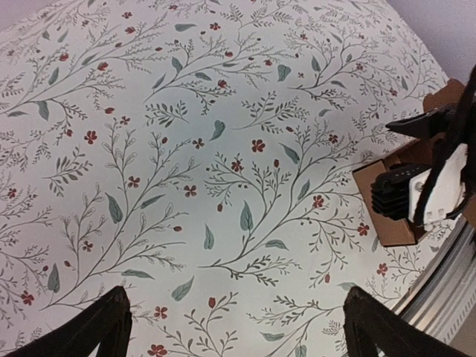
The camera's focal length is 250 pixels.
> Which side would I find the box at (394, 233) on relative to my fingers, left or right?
right
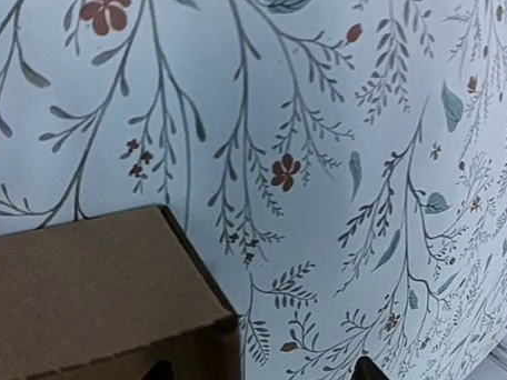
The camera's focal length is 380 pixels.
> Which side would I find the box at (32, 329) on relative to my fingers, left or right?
left
